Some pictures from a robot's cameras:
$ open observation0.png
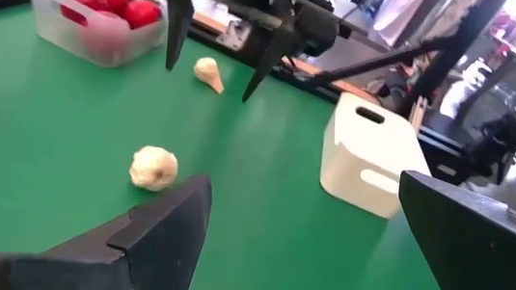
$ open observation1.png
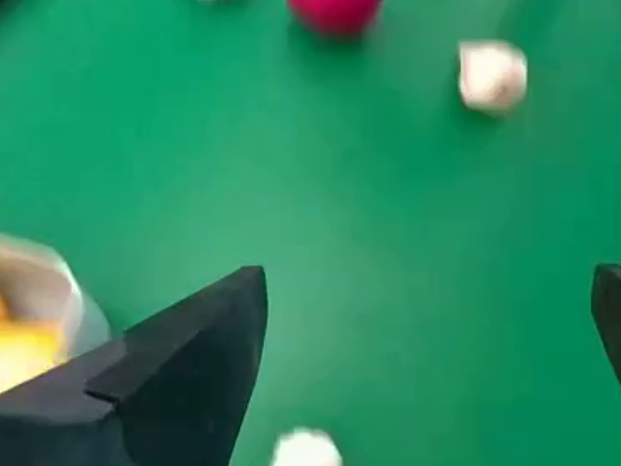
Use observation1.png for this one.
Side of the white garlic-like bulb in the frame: right.
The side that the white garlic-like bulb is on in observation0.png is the left.
